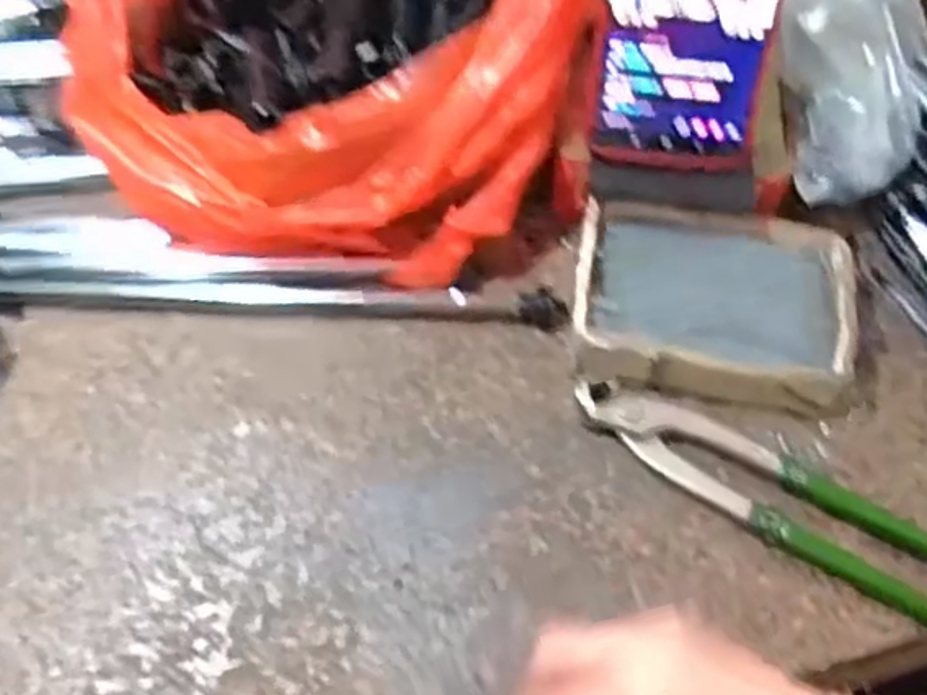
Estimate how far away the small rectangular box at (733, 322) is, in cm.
48.4
